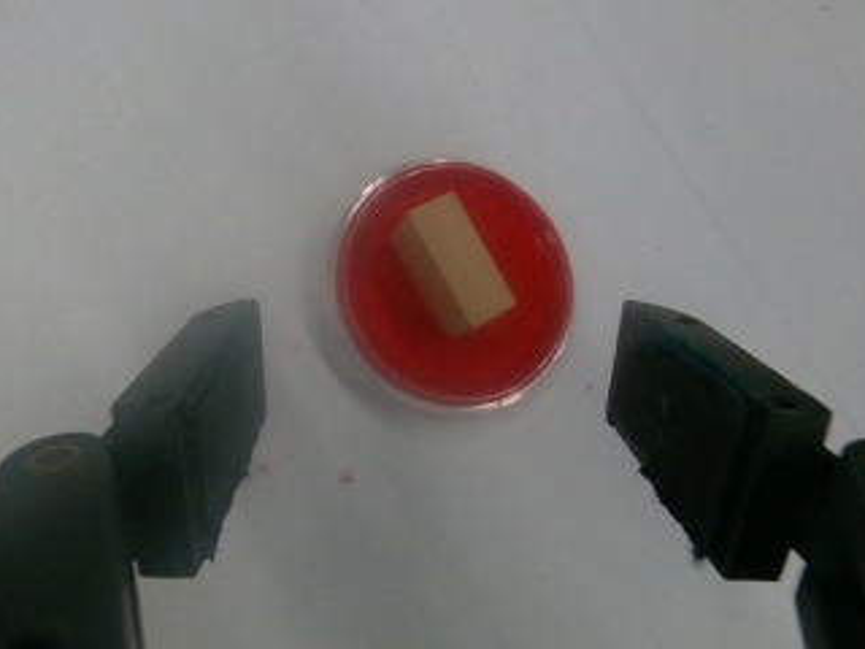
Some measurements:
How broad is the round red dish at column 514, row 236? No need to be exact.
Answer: ~76 millimeters.
